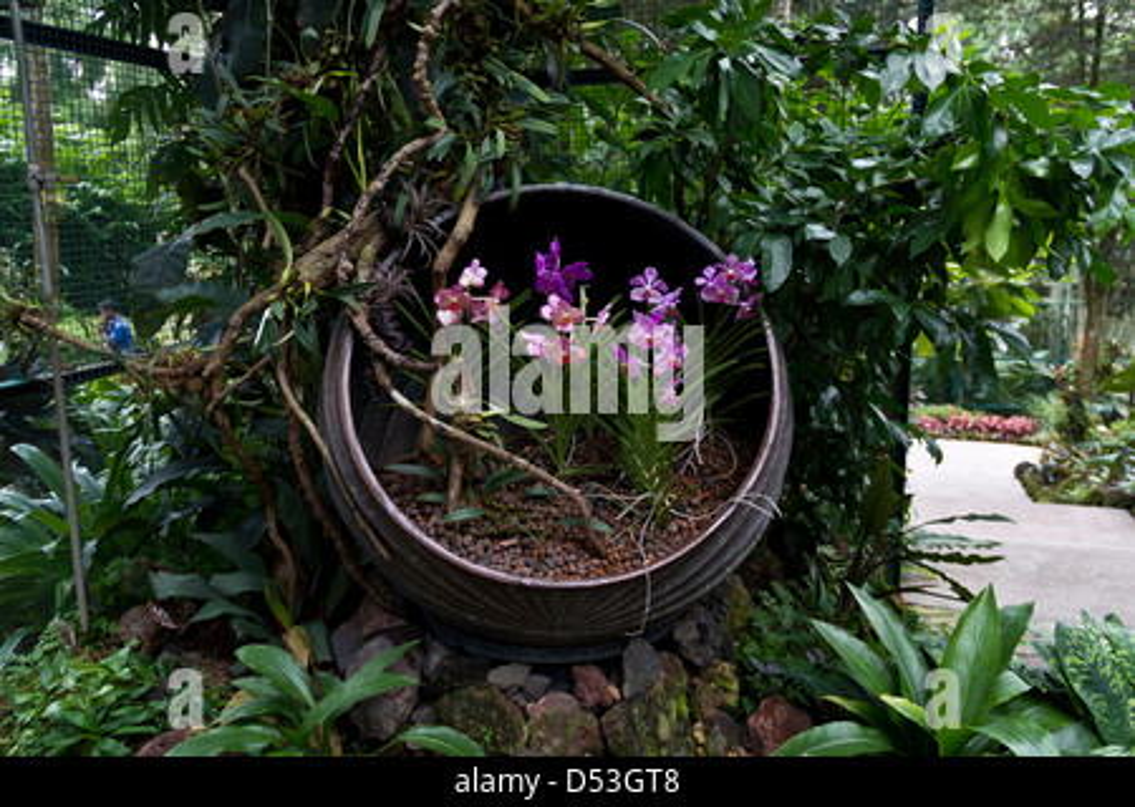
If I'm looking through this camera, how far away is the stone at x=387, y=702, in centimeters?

Roughly 262.7 centimeters from the viewpoint.

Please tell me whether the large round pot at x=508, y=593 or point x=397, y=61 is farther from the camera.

That's point x=397, y=61.

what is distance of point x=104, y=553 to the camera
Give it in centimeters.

Maybe 324.0 centimeters.

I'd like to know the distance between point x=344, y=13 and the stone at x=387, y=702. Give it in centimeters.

I get 179.1 centimeters.

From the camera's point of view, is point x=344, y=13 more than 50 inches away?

Yes.

